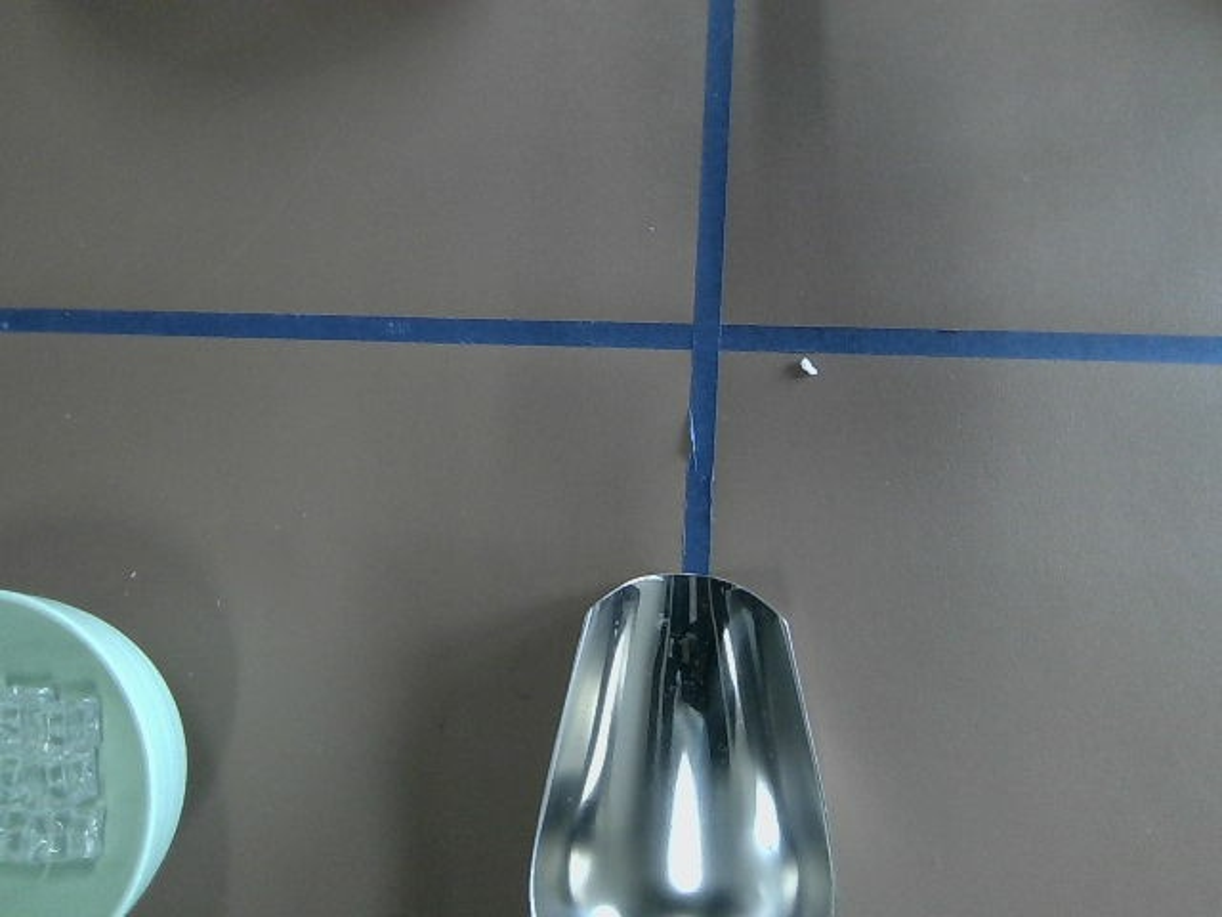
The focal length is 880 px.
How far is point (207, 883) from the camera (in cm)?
34.1
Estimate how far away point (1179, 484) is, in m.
0.315
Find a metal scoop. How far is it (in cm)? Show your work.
Pixel: (686, 765)
Opposite edges: (554, 745), (812, 745)
Size in the image = 812 - 554 = 258 px
Real size ~ 8.8 cm
Depth = focal length * real size / size in the image = 880 * 8.8 / 258 = 30.0 cm
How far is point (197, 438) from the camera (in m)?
0.353
